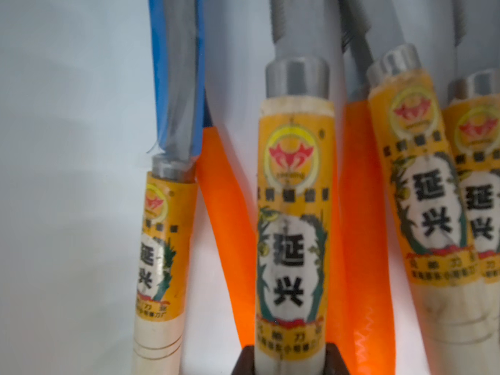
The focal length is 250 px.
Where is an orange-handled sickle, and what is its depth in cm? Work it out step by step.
Location: (363, 221)
Opposite edges: (346, 268), (388, 265)
Apparent size = √((388 − 346)² + (268 − 265)²) = 42 px
Real size ≈ 1.8 cm
Distance from the camera = focal length × real size ÷ apparent size = 250 × 1.8 ÷ 42 = 10.7 cm
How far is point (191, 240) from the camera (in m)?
0.116
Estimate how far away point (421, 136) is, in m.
0.079
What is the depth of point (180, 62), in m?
0.095
